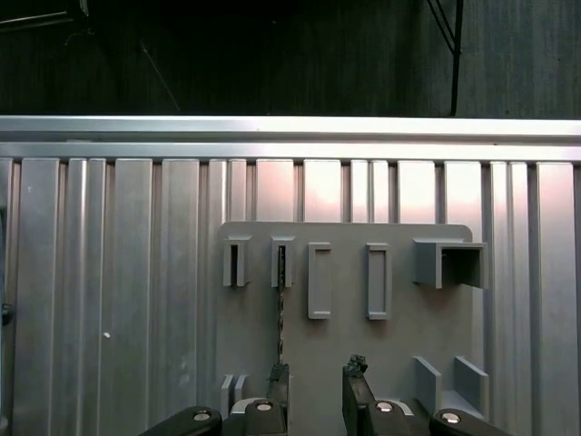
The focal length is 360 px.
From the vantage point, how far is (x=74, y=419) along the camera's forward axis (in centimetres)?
29.4

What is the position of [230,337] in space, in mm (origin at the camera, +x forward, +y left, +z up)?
(291, 48, -93)

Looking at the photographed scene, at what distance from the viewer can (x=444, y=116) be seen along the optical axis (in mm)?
1142

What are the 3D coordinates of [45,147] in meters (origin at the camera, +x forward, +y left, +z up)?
(0.300, 0.205, 0.063)

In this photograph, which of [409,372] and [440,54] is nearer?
[409,372]

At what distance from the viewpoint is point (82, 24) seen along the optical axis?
1.005 metres

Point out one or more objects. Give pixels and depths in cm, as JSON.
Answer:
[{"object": "ribbed aluminium table", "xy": [110, 301], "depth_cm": 29.7}, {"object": "grey fixture plate", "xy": [399, 345], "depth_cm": 29.2}]

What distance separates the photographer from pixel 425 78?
1150mm

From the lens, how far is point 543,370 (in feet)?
0.981

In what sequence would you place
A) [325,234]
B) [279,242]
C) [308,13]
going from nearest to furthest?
[279,242], [325,234], [308,13]

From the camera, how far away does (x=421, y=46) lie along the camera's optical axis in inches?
45.60

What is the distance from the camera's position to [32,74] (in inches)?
44.97

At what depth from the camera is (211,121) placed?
303 millimetres

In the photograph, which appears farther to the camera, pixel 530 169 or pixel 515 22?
pixel 515 22

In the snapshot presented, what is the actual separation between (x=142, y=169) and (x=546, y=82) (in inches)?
53.50

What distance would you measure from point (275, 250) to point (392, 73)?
1.067 m

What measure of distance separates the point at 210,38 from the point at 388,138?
1.042m

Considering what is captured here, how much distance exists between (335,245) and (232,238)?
83mm
